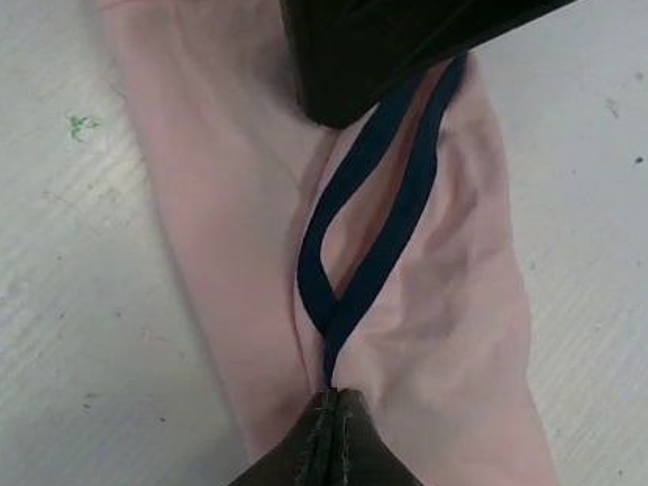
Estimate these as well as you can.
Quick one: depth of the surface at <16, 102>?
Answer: 0.149 m.
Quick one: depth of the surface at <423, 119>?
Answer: 0.172 m.
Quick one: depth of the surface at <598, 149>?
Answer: 0.195 m.
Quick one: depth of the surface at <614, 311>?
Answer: 0.199 m.
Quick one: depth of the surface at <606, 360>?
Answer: 0.198 m.
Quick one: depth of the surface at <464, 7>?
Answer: 0.125 m.
